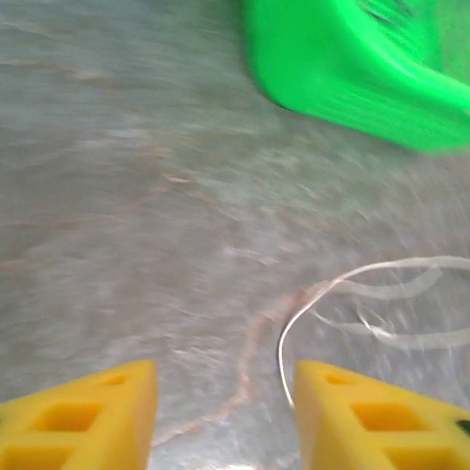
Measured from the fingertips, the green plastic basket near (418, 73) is 156 millimetres away.
